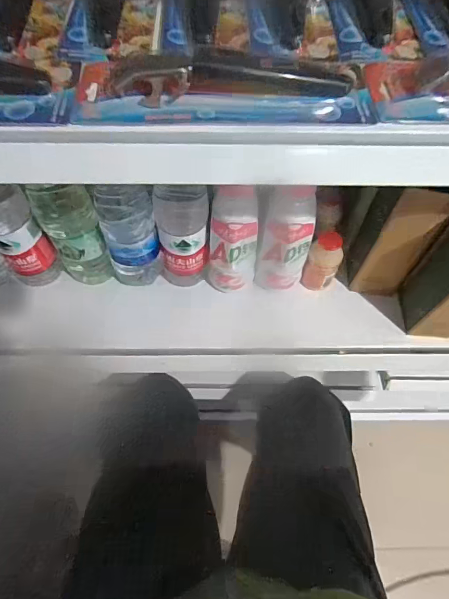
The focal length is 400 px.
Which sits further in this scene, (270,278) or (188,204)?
(270,278)

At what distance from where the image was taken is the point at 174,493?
0.594 meters

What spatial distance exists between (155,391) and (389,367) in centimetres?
45.6

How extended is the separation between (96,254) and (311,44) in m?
0.330

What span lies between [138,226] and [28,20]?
0.679ft

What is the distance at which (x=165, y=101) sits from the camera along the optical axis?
11.01 inches

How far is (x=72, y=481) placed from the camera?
0.526 m

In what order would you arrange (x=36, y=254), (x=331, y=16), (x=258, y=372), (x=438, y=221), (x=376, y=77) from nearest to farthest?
(x=376, y=77), (x=331, y=16), (x=438, y=221), (x=36, y=254), (x=258, y=372)

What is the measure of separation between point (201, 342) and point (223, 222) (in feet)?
0.818

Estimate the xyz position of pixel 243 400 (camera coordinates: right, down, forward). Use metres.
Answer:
(0.032, 0.173, 0.676)

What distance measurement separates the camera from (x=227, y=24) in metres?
0.333

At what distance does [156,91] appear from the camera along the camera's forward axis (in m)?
0.278

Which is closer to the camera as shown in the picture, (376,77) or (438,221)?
(376,77)

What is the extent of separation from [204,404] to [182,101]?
49.3 cm

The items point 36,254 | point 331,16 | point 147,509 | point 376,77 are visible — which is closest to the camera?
point 376,77

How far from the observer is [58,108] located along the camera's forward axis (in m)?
0.277

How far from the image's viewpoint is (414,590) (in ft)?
2.098

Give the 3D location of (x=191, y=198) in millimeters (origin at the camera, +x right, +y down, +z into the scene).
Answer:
(-36, -112, 437)

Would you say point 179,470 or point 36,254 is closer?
point 36,254

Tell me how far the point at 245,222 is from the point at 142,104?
7.55 inches

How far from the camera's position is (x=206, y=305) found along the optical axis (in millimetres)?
624

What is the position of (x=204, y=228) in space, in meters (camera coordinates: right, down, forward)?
(-0.023, -0.084, 0.469)

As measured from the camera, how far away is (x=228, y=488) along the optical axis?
0.627 metres
